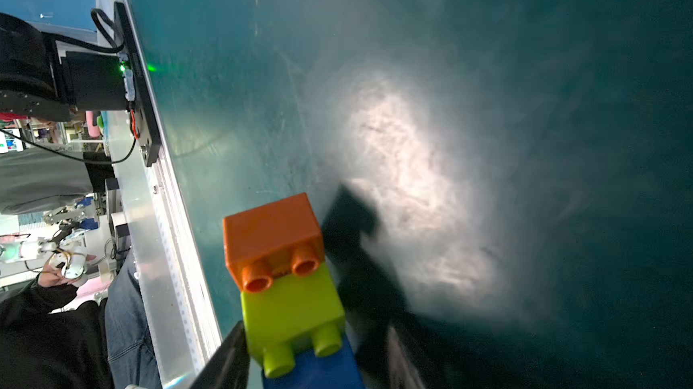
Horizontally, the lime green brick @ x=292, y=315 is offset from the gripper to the left.
